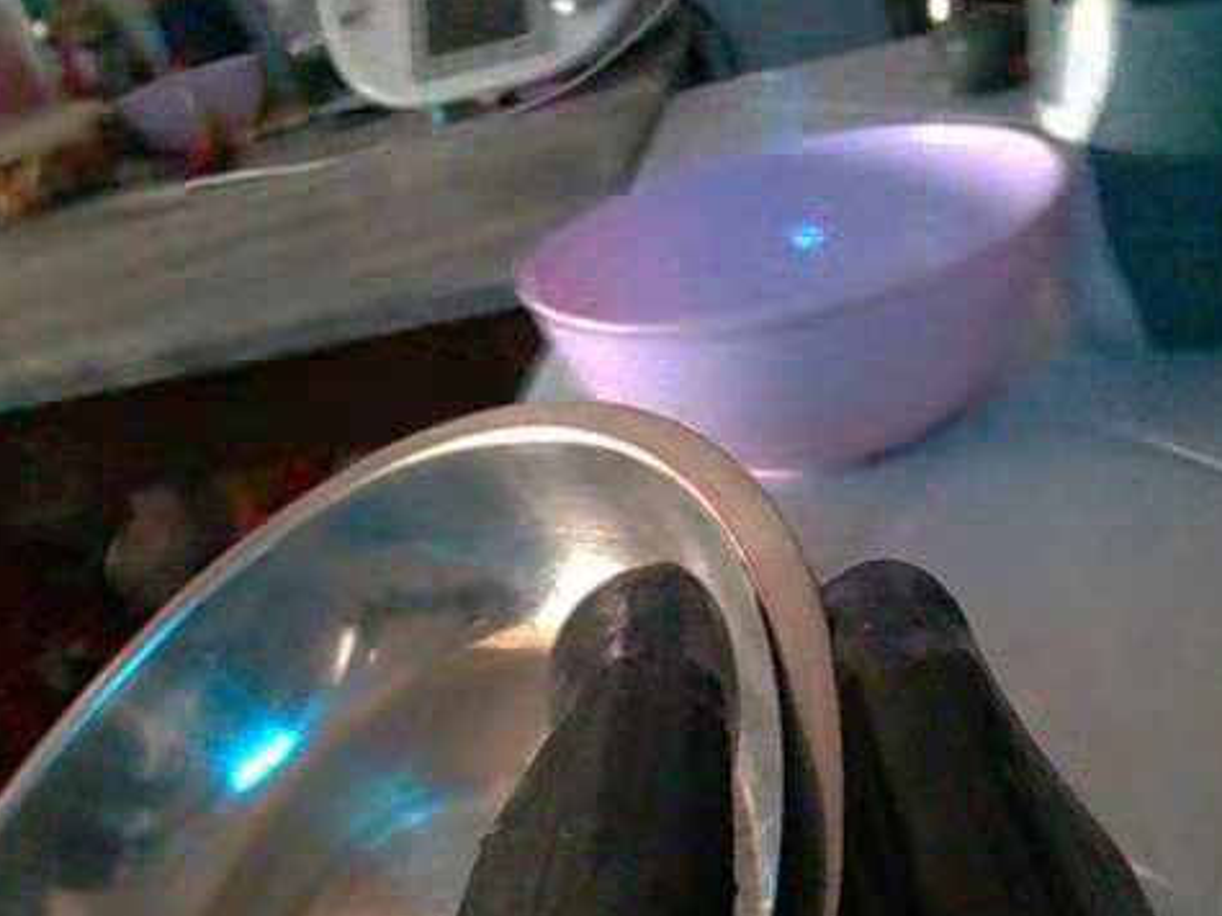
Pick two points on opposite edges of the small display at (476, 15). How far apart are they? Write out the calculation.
Actual size ≈ 8.3 cm
Edges: (427, 28), (524, 4)
Size in pixels = √((524 − 427)² + (28 − 4)²) = 100 px
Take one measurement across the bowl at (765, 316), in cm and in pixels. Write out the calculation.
Actual size ≈ 12.2 cm
Edges: (574, 367), (1056, 240)
Size in pixels = √((1056 − 574)² + (367 − 240)²) = 498 px
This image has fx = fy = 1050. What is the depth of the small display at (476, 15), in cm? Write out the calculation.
Depth = focal length × actual size ÷ size in pixels = 1050 × 8.3 ÷ 100 = 87.2 cm
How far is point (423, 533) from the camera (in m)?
0.160
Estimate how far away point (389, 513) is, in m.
0.160
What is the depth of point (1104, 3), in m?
0.243
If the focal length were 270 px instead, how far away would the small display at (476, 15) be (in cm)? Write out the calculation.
Depth = focal length × actual size ÷ size in pixels = 270 × 8.3 ÷ 100 = 22.4 cm
